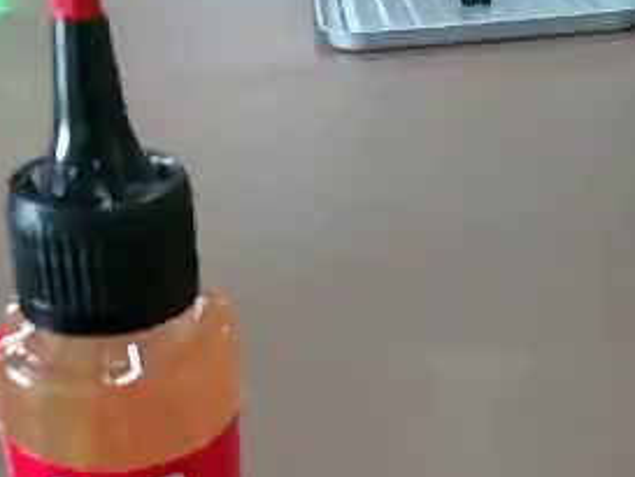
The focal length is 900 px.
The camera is 14.1 centimetres above the table.
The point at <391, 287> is 0.0 centimetres above the table.
